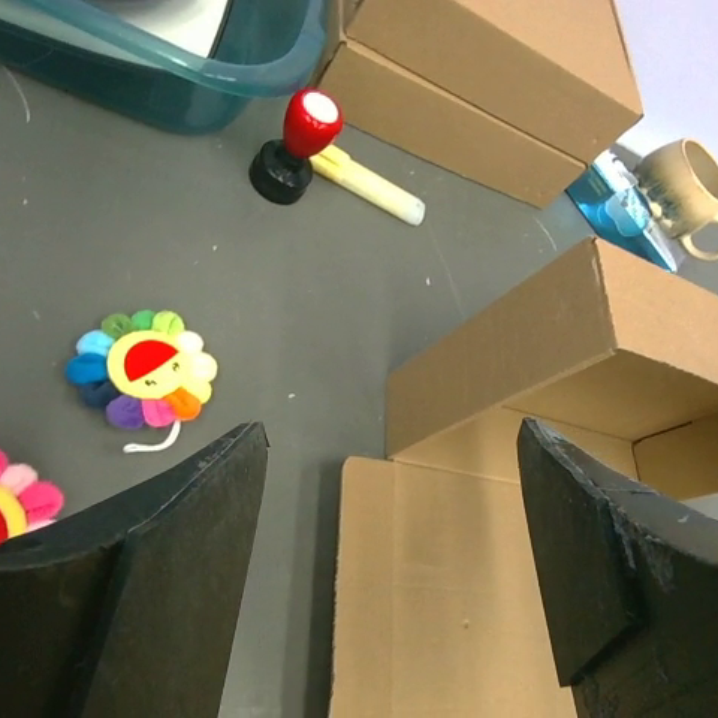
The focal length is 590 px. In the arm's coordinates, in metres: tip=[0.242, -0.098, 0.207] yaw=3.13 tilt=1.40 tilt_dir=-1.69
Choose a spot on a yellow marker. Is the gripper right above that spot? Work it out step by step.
Yellow marker: at (334, 163)
Where the gripper would land: (190, 552)
Error right in the picture ≈ 0.054 m
Error up in the picture ≈ 0.282 m
Picture right, in the arm's axes = (cos(yaw), sin(yaw)) = (cos(3.13), sin(3.13)) = (-1.000, 0.012)
Picture up, in the arm's axes = (-sin(yaw), cos(yaw)) = (-0.012, -1.000)
Move = error right × picture right + error up × picture up = 0.054 × (-1.000, 0.012) + 0.282 × (-0.012, -1.000) = (-0.057, -0.281) m
Target = tip + move = (0.242, -0.098) + (-0.057, -0.281) = (0.185, -0.379) m
Length of the move = √((-0.057)² + (-0.281)²) = 0.287 m
Lined up (within 0.02 m)? 0.287 ≥ 0.02, so no
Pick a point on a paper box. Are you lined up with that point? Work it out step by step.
Paper box: at (509, 93)
Where the gripper would land: (190, 552)
Error right in the picture ≈ 0.170 m
Error up in the picture ≈ 0.358 m
Picture right, in the arm's axes = (cos(yaw), sin(yaw)) = (cos(3.13), sin(3.13)) = (-1.000, 0.012)
Picture up, in the arm's axes = (-sin(yaw), cos(yaw)) = (-0.012, -1.000)
Move = error right × picture right + error up × picture up = 0.170 × (-1.000, 0.012) + 0.358 × (-0.012, -1.000) = (-0.174, -0.356) m
Target = tip + move = (0.242, -0.098) + (-0.174, -0.356) = (0.068, -0.454) m
Length of the move = √((-0.174)² + (-0.356)²) = 0.396 m
Lined up (within 0.02 m)? 0.396 ≥ 0.02, so no
